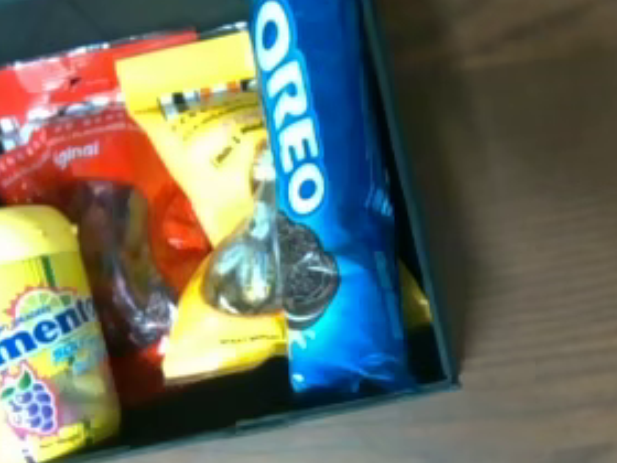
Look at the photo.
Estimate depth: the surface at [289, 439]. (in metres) 0.320 m.
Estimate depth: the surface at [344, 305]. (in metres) 0.239 m.
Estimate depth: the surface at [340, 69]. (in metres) 0.260 m.
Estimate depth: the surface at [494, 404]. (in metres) 0.305 m.
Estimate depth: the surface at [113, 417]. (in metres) 0.271 m.
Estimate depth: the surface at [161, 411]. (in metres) 0.286 m.
